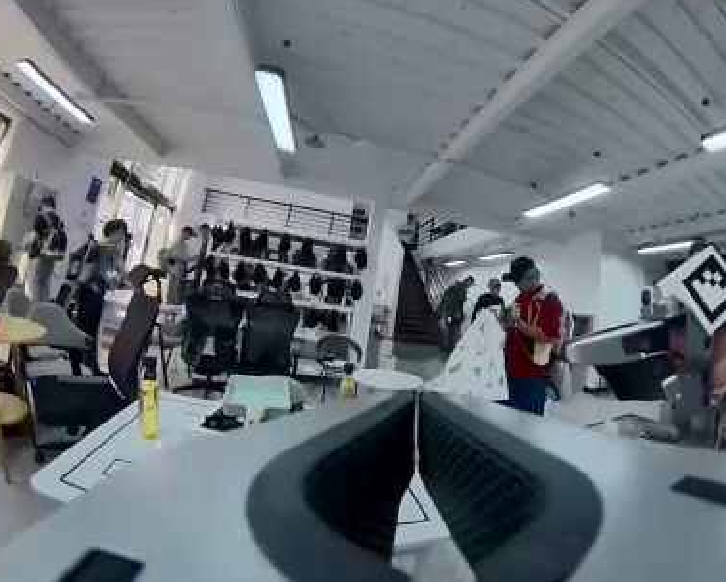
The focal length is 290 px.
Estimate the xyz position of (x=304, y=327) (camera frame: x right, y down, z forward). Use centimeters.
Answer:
(-73.4, 46.1, 367.7)

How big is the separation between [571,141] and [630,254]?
325.1cm

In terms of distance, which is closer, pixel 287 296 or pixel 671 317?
pixel 671 317

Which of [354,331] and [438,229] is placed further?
[438,229]

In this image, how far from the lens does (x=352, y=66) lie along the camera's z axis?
6.002 feet

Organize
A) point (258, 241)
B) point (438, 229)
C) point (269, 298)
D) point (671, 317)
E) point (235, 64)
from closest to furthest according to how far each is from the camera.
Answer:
point (671, 317)
point (235, 64)
point (269, 298)
point (258, 241)
point (438, 229)

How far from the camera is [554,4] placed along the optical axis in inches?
35.40

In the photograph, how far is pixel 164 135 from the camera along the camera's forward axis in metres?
3.320

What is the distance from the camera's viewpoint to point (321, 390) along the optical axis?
11.284ft

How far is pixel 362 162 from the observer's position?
11.505 ft

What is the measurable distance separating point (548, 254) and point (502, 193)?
1987mm

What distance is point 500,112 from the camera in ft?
5.760

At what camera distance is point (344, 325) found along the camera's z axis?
379.7cm

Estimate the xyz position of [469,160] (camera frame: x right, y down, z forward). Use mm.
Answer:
(1168, -1454, 2870)

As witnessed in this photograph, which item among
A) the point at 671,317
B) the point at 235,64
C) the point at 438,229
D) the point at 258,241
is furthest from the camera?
the point at 438,229

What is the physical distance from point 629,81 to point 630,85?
0.052 metres

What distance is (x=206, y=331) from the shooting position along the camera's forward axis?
2420 millimetres

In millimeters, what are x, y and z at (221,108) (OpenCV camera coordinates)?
(-1531, -1829, 2573)

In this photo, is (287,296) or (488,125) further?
(287,296)

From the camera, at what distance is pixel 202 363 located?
2.401m

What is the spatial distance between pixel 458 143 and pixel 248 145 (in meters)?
2.566

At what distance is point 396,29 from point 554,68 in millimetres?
1030

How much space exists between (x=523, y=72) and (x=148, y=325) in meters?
2.691
